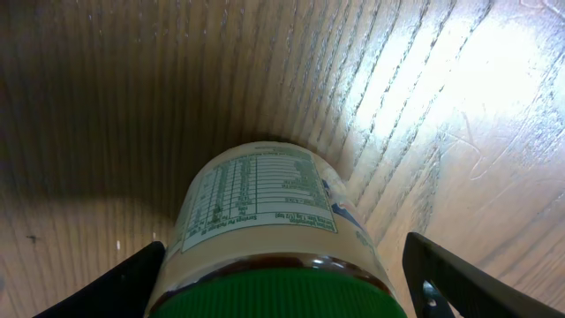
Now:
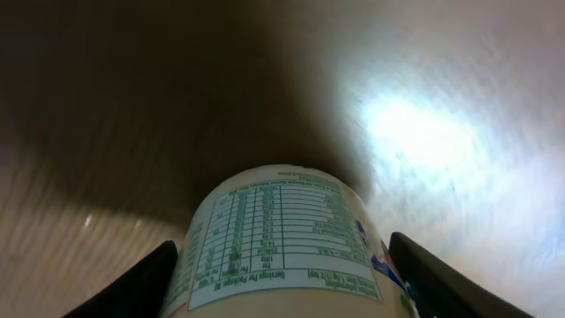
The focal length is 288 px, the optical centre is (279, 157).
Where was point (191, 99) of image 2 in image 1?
[139, 123]
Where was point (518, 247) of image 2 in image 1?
[516, 134]
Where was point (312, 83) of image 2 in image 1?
[221, 68]
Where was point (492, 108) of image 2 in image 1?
[394, 14]
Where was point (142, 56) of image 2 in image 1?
[89, 106]
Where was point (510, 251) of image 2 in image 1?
[510, 141]
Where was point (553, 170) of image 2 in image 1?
[500, 43]
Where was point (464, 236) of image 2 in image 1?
[448, 144]
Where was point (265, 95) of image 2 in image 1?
[190, 95]
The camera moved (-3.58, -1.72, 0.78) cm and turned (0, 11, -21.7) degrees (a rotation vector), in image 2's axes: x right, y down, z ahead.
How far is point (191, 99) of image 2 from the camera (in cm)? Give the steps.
Same point in image 1: (139, 123)
Lens distortion: small
With the camera's turn undone = (139, 123) rotated by (0, -11, 21.7) degrees = (91, 53)
Disparity in x = 91 - 191 = -100 px
Pixels from centre = 91 - 279 = -188 px
Depth = (focal length × move right - pixels from centre × move ahead) / disparity = (288 × (-3.58) - (-188) × 0.78) / (-100) = (-1031.04 - (-146.64)) / (-100) = -884.4 / (-100) = 8.8 cm
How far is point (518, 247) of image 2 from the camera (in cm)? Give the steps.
Same point in image 1: (516, 134)
Lens distortion: small
With the camera's turn undone = (516, 134) rotated by (0, -11, 21.7) degrees = (429, 206)
Disparity in x = 429 - 518 = -89 px
Pixels from centre = 429 - 279 = 150 px
Depth = (focal length × move right - pixels from centre × move ahead) / disparity = (288 × (-3.58) - 150 × 0.78) / (-89) = (-1031.04 - 117) / (-89) = -1148.04 / (-89) = 12.9 cm
